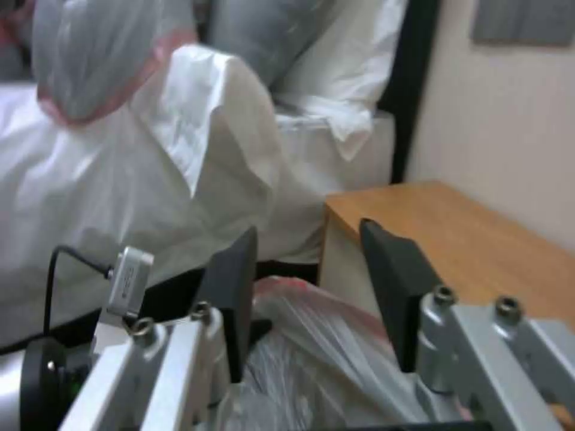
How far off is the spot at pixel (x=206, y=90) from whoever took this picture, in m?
Around 0.344 m.
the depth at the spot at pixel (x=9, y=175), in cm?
Around 33.3 cm.
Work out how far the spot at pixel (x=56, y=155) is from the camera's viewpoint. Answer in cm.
Around 35.5 cm.
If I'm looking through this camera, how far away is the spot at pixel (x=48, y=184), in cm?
Around 35.1 cm.
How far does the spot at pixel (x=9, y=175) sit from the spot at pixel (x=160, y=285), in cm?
Around 20.8 cm.
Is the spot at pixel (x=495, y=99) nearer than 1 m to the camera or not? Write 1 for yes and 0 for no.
1
